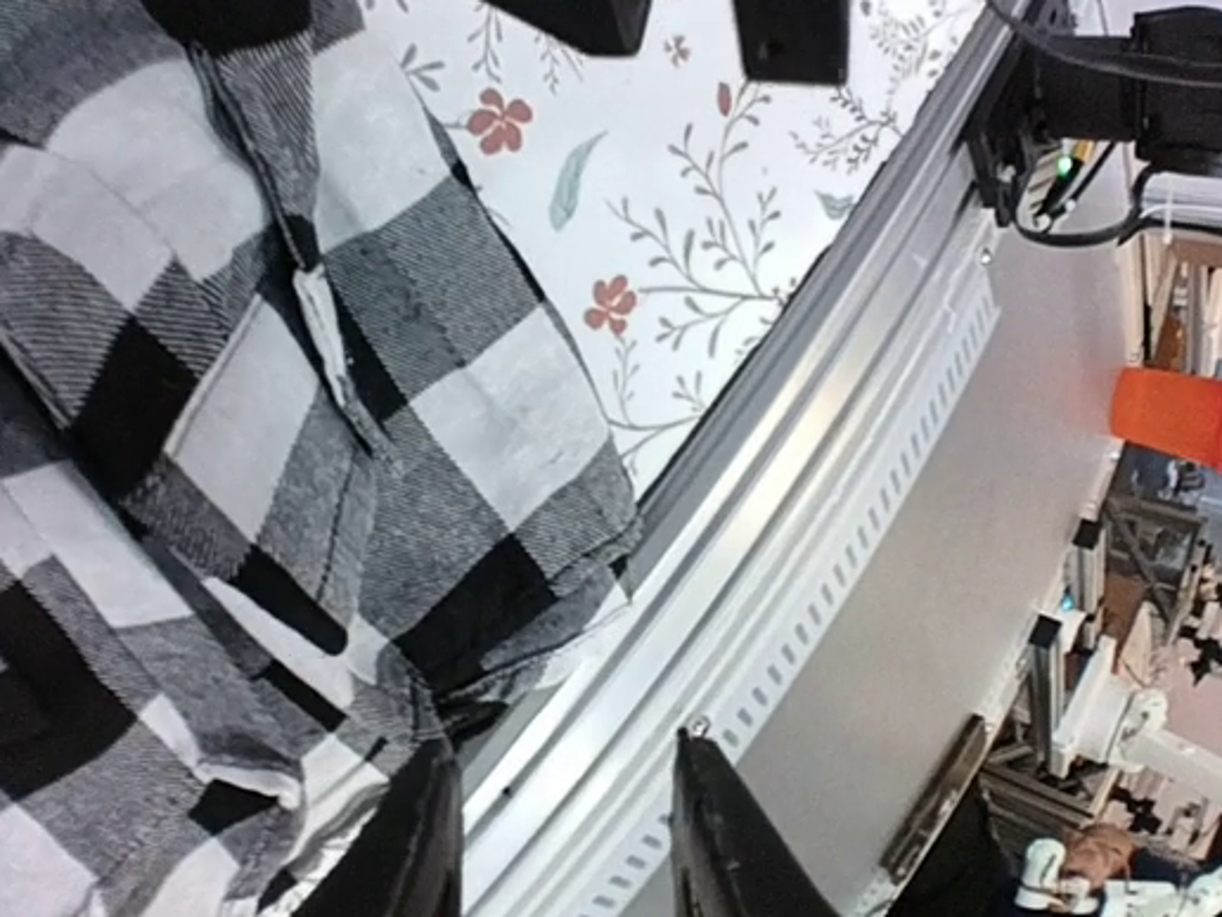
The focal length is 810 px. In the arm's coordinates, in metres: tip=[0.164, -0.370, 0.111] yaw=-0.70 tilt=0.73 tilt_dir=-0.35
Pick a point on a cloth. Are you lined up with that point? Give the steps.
Cloth: pixel (159, 728)
Going straight down, the gripper lands at: (268, 510)
Gap right in the picture ≈ -0.039 m
Gap up in the picture ≈ -0.034 m
Picture right, in the arm's axes = (cos(yaw), sin(yaw)) = (cos(-0.70), sin(-0.70)) = (0.765, -0.644)
Picture up, in the arm's axes = (-sin(yaw), cos(yaw)) = (0.644, 0.765)
Move = gap right · picture right + gap up · picture up = -0.039 · (0.765, -0.644) + (-0.034) · (0.644, 0.765) = (-0.052, -0.001) m
Goal = tip + move = (0.164, -0.370) + (-0.052, -0.001) = (0.112, -0.371) m
Length of the move = √((-0.052)² + (-0.001)²) = 0.052 m
Lined up (within 0.02 m)? 0.052 ≥ 0.02, so no
